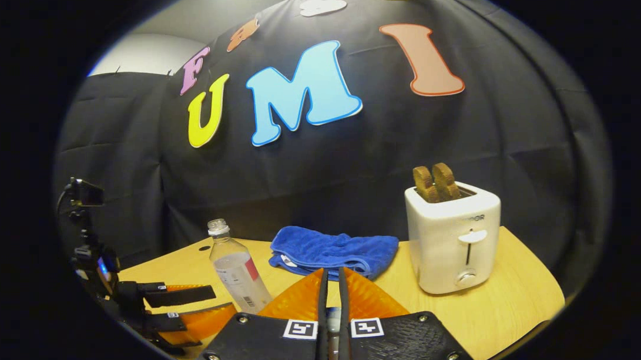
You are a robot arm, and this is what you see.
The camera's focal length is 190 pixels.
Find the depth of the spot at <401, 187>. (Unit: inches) About 16.6 inches.
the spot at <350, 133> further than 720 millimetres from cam No.
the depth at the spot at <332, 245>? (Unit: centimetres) About 44.8 centimetres.
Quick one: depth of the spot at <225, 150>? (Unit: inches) About 24.1 inches.
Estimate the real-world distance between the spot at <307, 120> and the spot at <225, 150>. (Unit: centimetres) About 34.3 centimetres.
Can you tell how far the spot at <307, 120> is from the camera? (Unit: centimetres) About 47.7 centimetres.
